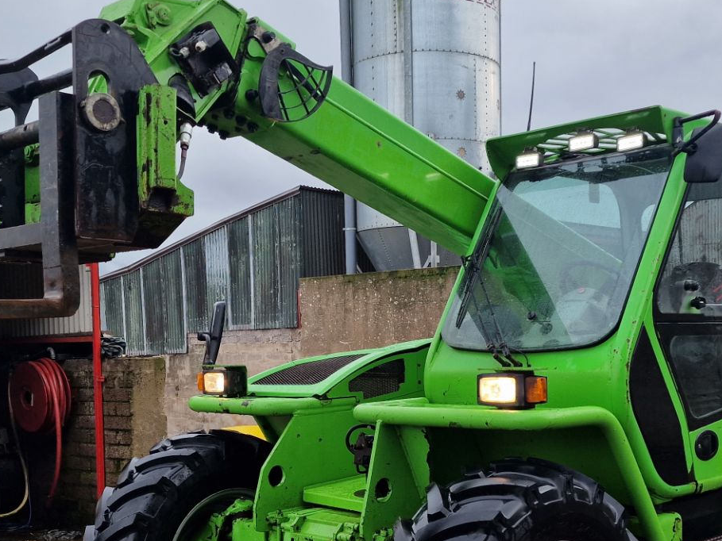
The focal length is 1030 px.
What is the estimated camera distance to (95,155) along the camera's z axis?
3387 mm

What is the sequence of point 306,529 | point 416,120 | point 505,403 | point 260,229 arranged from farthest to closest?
point 260,229
point 416,120
point 306,529
point 505,403

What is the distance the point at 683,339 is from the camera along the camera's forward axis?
4036 millimetres

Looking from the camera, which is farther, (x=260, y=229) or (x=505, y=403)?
(x=260, y=229)

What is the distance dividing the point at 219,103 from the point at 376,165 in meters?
0.74

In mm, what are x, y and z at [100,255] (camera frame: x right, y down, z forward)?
(-866, -45, 3494)

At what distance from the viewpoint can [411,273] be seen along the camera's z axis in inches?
381

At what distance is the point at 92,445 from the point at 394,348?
473 cm

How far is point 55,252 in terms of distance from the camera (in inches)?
130

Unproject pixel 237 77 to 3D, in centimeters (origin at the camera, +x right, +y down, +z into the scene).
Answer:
(-45, -71, 389)

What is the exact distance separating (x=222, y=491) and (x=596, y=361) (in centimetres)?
175

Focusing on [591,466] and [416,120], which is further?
[416,120]

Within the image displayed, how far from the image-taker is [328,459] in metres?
4.39

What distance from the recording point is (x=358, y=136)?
4244 millimetres

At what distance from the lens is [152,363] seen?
856 centimetres

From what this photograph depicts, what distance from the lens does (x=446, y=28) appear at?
1294 cm

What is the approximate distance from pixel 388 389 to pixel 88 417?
4.80 m

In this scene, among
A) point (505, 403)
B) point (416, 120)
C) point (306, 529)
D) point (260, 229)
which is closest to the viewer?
point (505, 403)

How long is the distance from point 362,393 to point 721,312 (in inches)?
62.2

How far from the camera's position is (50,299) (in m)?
3.18

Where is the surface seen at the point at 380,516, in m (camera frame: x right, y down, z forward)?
(0.07, 0.93, 3.83)

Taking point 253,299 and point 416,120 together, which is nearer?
point 416,120

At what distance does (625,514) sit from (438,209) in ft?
5.01
